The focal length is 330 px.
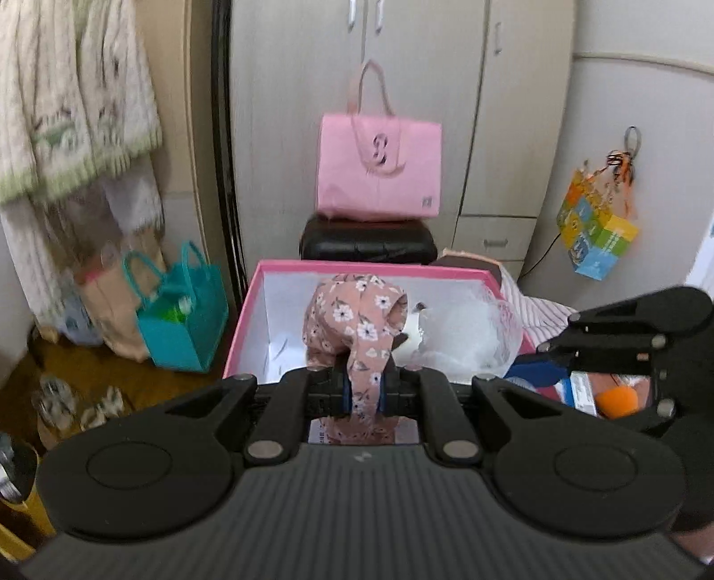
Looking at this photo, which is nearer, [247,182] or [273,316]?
[273,316]

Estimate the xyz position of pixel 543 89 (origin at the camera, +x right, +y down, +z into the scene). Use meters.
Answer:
(0.589, -0.595, 0.829)

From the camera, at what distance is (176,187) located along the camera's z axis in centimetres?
96.7

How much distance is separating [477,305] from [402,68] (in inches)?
33.34

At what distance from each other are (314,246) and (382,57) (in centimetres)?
53.7

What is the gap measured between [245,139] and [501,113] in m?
0.761

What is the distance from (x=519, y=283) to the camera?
1301 mm

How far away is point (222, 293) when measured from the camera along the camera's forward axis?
101.6cm

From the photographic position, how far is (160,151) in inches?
34.87

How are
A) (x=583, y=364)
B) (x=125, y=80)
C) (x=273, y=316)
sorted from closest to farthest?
(x=583, y=364) → (x=273, y=316) → (x=125, y=80)

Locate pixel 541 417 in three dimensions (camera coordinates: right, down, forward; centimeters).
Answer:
(4.6, 3.7, 7.1)

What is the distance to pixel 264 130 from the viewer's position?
82.0cm

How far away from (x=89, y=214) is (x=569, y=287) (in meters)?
1.708

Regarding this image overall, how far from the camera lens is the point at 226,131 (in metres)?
0.834

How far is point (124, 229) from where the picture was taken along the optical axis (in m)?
0.882

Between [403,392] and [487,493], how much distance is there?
5.3 cm

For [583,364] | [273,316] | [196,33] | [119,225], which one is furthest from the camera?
[119,225]

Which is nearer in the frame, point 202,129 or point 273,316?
point 273,316

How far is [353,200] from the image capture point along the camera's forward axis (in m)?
0.817

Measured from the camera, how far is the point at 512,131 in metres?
0.905

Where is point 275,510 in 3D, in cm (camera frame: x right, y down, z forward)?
(-1.4, 3.9, 4.4)

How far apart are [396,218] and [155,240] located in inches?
30.65

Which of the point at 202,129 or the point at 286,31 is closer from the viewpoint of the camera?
the point at 286,31
